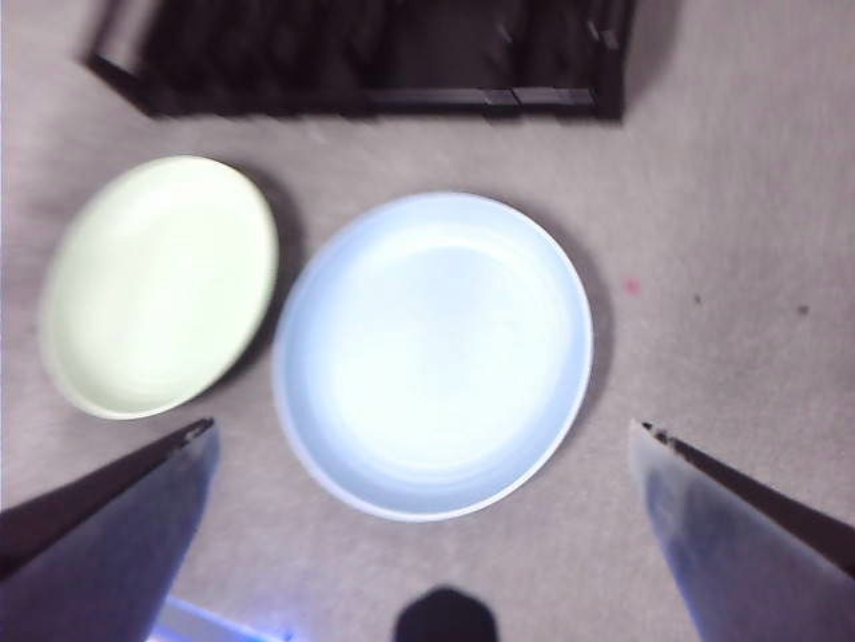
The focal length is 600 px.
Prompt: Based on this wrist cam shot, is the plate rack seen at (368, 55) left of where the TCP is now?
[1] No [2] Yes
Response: 2

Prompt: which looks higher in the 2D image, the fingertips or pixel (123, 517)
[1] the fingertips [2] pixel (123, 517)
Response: 1

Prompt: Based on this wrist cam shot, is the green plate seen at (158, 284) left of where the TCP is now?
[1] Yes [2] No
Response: 1

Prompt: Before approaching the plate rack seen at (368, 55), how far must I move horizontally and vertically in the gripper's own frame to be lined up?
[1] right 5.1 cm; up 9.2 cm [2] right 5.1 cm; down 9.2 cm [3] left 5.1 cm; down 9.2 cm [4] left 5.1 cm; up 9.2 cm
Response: 4

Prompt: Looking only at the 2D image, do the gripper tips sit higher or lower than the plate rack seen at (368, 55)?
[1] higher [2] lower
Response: 2

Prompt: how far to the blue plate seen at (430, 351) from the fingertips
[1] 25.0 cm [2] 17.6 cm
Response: 1

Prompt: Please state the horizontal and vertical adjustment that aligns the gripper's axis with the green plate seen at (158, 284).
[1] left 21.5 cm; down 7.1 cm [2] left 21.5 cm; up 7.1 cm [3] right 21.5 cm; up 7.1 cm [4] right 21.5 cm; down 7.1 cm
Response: 1

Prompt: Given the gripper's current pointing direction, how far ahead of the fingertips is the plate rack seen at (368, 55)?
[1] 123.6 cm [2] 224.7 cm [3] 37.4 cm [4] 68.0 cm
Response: 3

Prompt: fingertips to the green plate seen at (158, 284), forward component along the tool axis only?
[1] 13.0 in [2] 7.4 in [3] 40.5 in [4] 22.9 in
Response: 1

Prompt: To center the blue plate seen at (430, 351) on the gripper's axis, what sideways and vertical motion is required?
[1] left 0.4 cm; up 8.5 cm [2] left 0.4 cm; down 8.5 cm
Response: 2

